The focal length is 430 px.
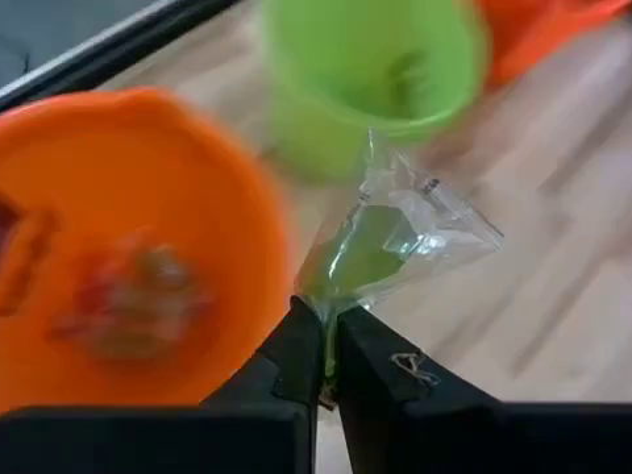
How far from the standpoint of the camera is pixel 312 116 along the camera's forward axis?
26.1 centimetres

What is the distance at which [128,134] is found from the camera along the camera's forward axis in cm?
21.1

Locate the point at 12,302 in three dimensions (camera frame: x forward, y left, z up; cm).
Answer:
(22.7, 17.2, -3.7)

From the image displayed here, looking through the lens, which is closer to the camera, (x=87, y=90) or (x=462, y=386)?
(x=462, y=386)

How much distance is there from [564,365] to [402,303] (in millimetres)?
146

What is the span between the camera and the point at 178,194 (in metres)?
0.246

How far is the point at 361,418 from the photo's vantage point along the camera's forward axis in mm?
76

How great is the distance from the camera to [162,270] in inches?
11.37

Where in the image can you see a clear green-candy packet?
(389, 244)

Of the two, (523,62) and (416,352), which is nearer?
(416,352)

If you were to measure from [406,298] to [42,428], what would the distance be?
1.077 ft

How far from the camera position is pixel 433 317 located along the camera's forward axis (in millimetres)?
346

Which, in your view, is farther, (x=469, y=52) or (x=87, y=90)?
(x=87, y=90)

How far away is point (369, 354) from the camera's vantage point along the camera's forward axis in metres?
0.074

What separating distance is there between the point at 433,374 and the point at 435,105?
11.08 inches

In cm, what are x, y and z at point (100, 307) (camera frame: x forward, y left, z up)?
(27.3, 14.3, -4.7)

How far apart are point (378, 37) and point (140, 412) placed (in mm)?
368

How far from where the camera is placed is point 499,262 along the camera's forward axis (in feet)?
1.233
